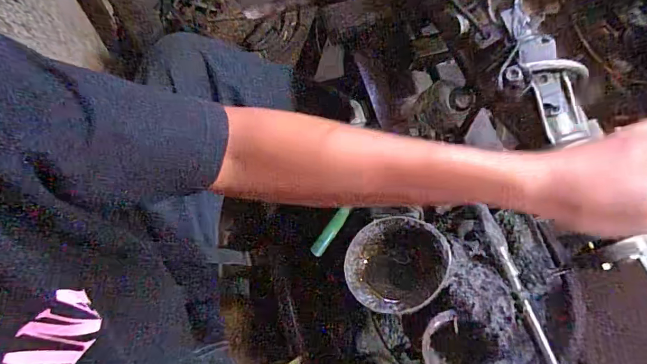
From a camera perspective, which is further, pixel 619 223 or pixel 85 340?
pixel 85 340

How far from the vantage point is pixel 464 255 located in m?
0.485

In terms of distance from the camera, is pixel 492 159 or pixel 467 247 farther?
pixel 467 247

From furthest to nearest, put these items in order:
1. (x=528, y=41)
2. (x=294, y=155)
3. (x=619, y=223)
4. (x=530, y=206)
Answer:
1. (x=528, y=41)
2. (x=294, y=155)
3. (x=530, y=206)
4. (x=619, y=223)

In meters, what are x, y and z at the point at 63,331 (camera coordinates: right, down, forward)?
(-0.172, 0.099, 0.267)

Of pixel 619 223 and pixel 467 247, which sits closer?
pixel 619 223

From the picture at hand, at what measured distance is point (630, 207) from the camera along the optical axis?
24.4cm

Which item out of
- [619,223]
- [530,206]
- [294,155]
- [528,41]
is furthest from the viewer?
[528,41]

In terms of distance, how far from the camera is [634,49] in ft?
4.344

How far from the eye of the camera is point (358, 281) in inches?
20.28

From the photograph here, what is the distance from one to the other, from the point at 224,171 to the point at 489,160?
200 mm

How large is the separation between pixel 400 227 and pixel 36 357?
1.247ft

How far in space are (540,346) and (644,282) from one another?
0.237m

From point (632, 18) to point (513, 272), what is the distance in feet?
4.539

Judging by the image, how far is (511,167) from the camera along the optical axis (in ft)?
0.904

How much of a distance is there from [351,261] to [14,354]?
35.0cm

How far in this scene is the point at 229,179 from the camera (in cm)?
33.2

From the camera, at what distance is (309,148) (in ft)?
1.020

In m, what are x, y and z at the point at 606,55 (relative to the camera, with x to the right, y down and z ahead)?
(0.969, -0.432, 1.387)

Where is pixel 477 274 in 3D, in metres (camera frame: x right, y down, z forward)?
(0.181, 0.108, 0.474)

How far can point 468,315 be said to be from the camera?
467mm

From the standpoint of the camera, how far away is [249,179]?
0.331m
